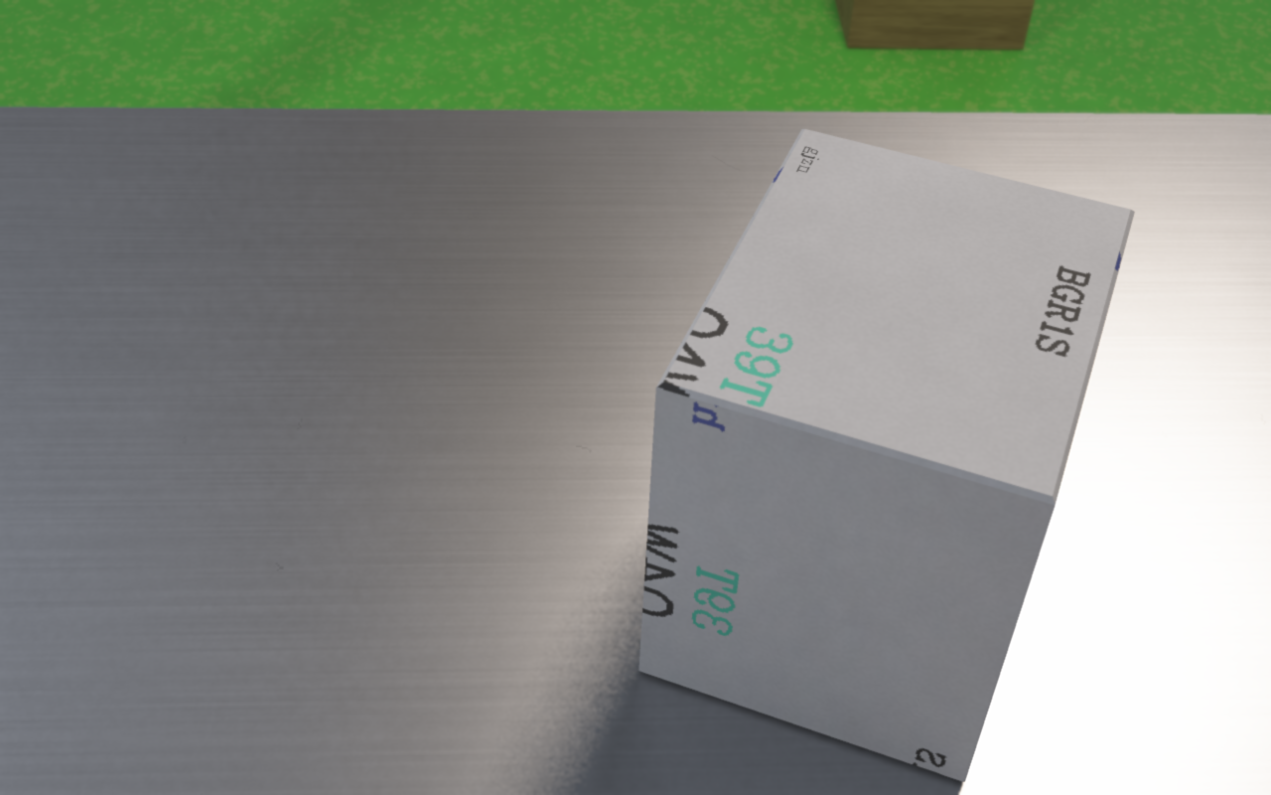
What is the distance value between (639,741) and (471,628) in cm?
3.9

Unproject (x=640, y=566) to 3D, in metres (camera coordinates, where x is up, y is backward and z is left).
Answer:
(-0.032, -0.298, -0.001)

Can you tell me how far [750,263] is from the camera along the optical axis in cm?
25.2

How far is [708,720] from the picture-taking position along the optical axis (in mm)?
273

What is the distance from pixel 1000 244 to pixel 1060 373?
0.031 metres

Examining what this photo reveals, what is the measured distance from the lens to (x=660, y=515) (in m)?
0.250

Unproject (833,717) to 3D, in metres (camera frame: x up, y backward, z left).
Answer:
(-0.054, -0.267, -0.034)

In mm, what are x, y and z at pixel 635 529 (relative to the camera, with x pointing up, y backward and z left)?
(-25, -305, 0)

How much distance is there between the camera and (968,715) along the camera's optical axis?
9.98 inches

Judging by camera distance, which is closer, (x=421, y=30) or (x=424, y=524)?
(x=424, y=524)

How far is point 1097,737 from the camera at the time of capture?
27.4cm

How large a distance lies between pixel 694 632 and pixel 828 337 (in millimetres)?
59

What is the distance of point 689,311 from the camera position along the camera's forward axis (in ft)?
1.154

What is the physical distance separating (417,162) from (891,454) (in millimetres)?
200

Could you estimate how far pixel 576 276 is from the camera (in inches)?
14.14

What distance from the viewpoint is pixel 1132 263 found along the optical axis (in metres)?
0.370

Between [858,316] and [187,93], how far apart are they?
1.865 metres

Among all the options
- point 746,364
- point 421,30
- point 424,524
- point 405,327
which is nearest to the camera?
point 746,364

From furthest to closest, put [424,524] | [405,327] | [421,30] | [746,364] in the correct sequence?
[421,30], [405,327], [424,524], [746,364]

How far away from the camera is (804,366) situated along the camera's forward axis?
23.5 cm

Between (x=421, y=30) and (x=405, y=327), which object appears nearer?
(x=405, y=327)

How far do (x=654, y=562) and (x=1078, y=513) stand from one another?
0.100 meters

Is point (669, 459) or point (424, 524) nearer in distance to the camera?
point (669, 459)
